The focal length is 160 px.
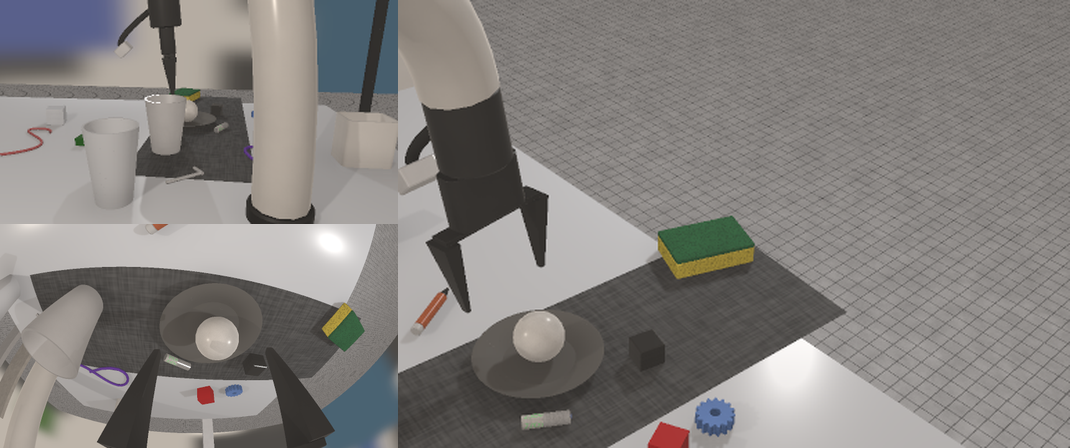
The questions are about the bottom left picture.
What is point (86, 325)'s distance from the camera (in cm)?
15.0

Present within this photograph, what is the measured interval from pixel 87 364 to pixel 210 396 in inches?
11.63

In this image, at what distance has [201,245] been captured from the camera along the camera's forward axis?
0.153 metres

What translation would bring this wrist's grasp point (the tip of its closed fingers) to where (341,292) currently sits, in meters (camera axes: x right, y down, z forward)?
(0.232, -0.088, 0.047)

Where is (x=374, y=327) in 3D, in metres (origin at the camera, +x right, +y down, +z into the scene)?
(2.590, -0.133, 1.281)

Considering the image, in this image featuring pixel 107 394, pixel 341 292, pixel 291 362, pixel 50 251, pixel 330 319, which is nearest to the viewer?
pixel 50 251

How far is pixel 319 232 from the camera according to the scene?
0.421ft

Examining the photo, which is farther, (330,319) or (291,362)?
(291,362)

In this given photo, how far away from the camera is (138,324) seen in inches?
8.86

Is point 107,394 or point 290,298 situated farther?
point 107,394

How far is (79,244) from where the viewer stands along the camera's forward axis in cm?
13.3

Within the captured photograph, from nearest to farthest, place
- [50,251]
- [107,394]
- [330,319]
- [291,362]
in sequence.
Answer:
[50,251] → [330,319] → [291,362] → [107,394]

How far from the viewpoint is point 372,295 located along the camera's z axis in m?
0.953

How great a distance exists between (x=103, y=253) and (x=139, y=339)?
0.481ft

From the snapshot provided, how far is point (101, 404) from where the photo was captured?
473 mm

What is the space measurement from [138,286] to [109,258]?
0.053 meters

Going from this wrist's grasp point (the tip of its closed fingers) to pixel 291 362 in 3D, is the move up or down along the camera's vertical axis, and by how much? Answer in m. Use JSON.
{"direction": "down", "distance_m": 0.048}

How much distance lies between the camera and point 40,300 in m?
0.175

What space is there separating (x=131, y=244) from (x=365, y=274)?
1.859m

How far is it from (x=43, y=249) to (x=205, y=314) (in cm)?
26.3

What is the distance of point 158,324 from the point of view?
227 mm

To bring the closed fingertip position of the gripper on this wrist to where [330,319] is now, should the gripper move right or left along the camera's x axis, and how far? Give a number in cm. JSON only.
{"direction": "right", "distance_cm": 23.3}

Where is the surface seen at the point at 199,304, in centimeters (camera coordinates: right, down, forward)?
(0.0, -4.0, 20.3)

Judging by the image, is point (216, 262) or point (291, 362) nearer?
point (216, 262)

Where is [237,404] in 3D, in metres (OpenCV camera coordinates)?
(0.121, 0.213, 0.453)

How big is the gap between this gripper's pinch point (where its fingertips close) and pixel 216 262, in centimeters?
10.2

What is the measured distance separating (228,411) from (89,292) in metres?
0.522
